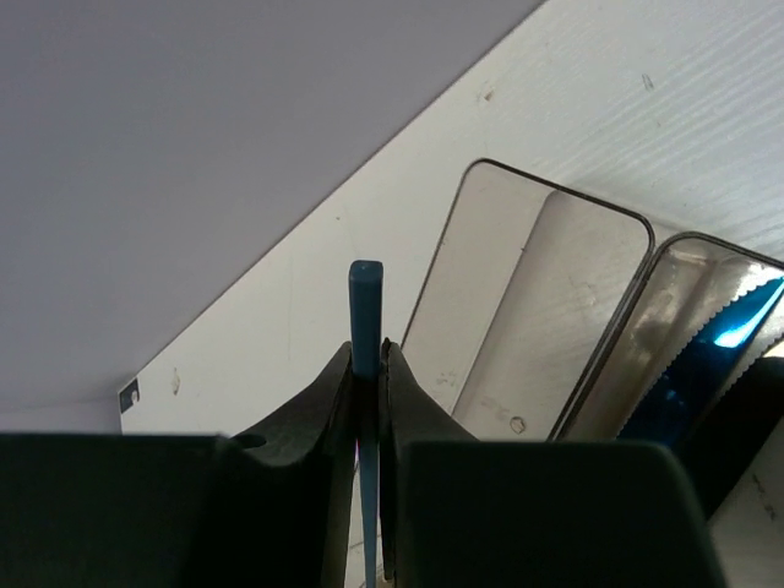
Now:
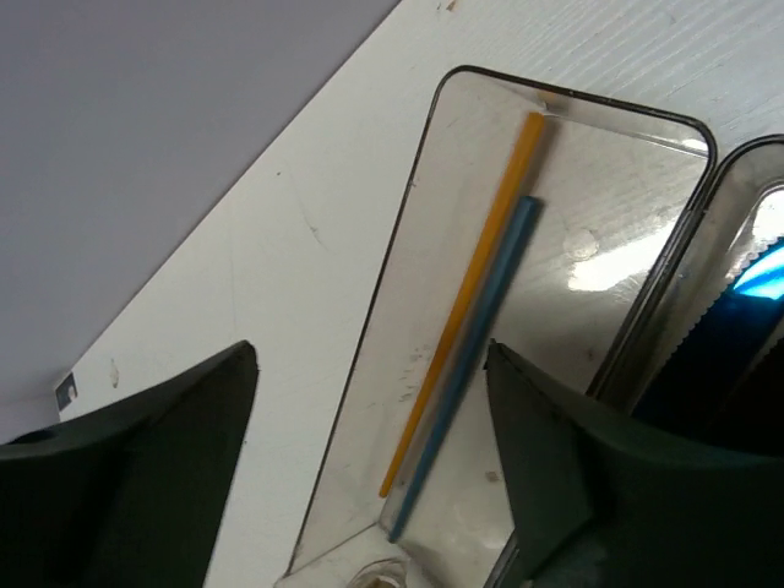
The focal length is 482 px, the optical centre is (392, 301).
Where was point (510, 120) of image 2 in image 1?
[529, 191]
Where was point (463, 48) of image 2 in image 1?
[497, 129]
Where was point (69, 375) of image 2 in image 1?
[133, 380]
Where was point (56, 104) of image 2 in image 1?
[172, 160]
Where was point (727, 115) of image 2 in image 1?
[697, 202]
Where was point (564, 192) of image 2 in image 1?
[570, 253]
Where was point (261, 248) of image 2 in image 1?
[317, 280]
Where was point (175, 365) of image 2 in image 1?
[232, 377]
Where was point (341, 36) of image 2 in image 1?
[397, 112]
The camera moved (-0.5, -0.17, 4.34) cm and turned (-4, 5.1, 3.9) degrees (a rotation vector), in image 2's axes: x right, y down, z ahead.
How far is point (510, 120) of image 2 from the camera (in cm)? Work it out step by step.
Same point in image 1: (529, 191)
Lens distortion: small
With the camera's turn undone = (529, 191) rotated by (4, -5.1, -3.9) degrees = (477, 150)
Parallax in x = 477 - 510 = -33 px
Pixels from centre = 477 - 392 = 85 px
Depth = (focal length × move right - pixels from centre × move ahead) / parallax = (482 × (-0.5) - 85 × 4.34) / (-33) = (-241 - 368.9) / (-33) = -609.9 / (-33) = 18.5 cm
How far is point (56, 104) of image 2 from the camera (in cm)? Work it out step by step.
Same point in image 1: (172, 160)
Lens distortion: small
With the camera's turn undone = (172, 160) rotated by (4, -5.1, -3.9) degrees = (101, 133)
Parallax in x = 101 - 56 = 45 px
Pixels from centre = 101 - 392 = -291 px
Depth = (focal length × move right - pixels from centre × move ahead) / parallax = (482 × (-0.5) - (-291) × 4.34) / 45 = (-241 - (-1262.94)) / 45 = 1021.94 / 45 = 22.7 cm
